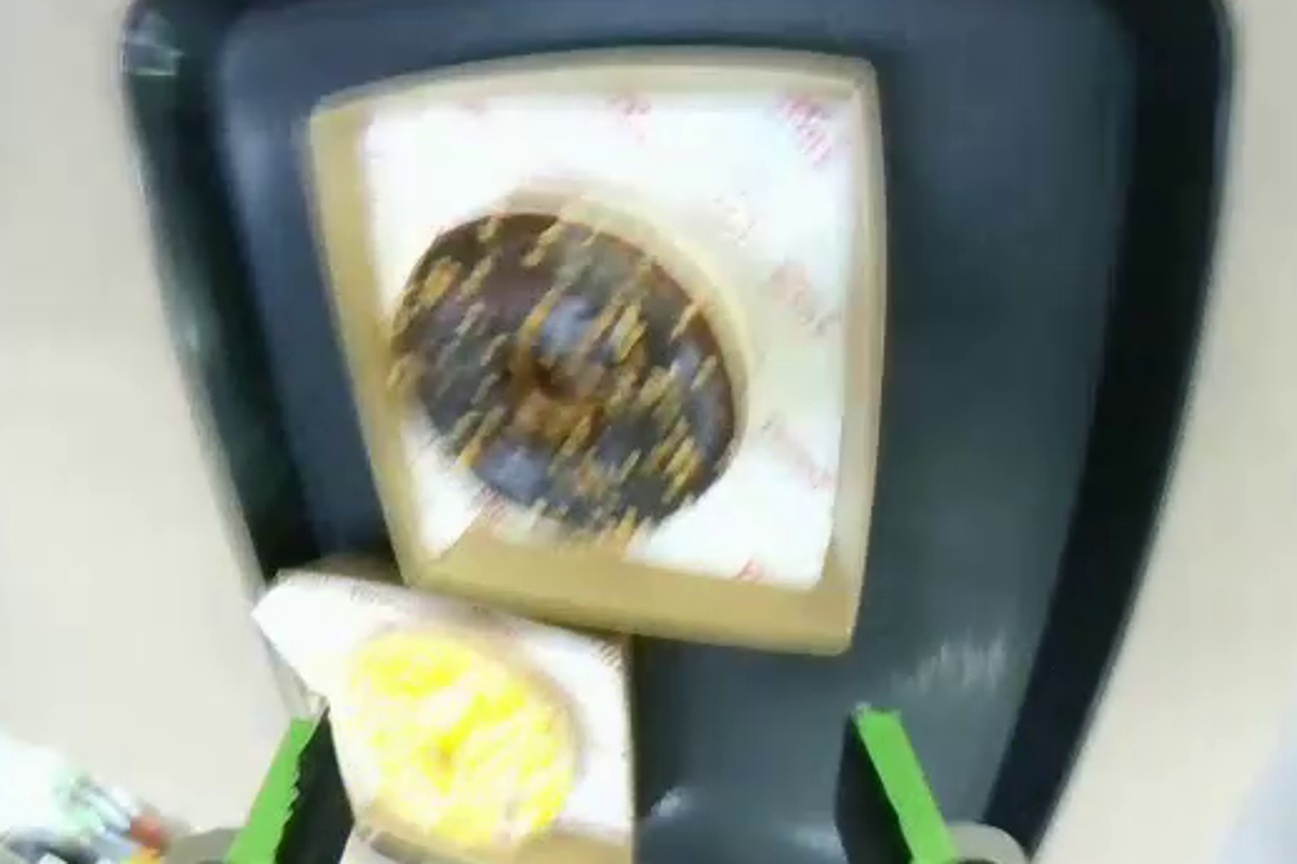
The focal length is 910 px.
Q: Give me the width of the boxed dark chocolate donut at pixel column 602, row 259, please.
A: 14 cm
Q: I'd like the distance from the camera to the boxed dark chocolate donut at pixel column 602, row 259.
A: 20 cm
